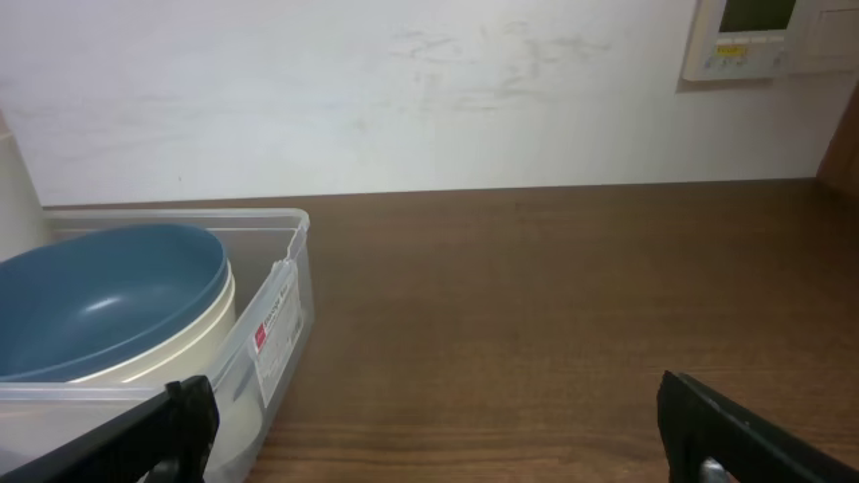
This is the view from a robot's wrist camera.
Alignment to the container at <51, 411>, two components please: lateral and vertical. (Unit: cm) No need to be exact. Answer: Left by 17 cm, down by 8 cm.
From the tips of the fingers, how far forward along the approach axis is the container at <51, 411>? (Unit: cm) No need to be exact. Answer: 7 cm.
